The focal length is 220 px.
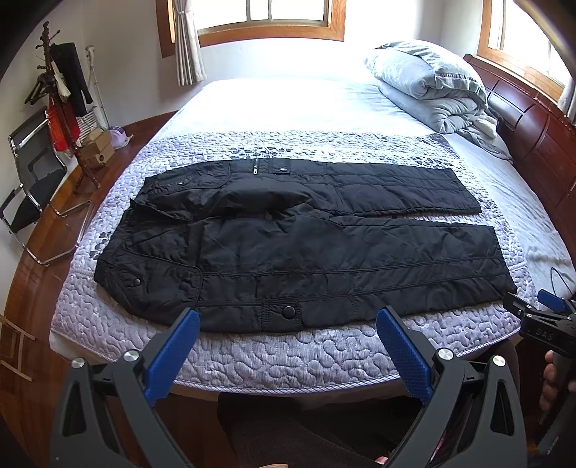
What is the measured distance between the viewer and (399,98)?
982 mm

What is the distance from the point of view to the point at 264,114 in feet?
2.899

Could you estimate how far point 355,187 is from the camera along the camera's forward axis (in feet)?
1.663

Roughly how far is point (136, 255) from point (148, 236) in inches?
1.90

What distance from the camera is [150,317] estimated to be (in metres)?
0.324

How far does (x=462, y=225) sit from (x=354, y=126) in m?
0.610

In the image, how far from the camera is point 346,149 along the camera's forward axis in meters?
0.678

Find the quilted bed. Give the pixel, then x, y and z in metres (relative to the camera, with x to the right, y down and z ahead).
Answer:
(288, 360), at (0.001, 0.180, 0.310)

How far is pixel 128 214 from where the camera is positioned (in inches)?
17.59

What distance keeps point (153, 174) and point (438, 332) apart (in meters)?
0.866

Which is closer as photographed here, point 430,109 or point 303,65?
point 430,109

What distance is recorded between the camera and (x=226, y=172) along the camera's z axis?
546 millimetres

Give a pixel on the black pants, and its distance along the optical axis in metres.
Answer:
(288, 245), 0.386 metres

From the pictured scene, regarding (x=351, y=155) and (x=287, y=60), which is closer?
(x=351, y=155)

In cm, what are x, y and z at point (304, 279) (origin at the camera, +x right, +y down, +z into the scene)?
(2.7, 5.9, 36.7)

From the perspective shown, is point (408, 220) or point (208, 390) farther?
point (408, 220)

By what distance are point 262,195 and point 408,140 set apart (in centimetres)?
71.3

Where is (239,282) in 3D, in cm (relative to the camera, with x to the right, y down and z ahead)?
(-7.9, 6.3, 35.6)

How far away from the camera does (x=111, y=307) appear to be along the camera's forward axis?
334mm
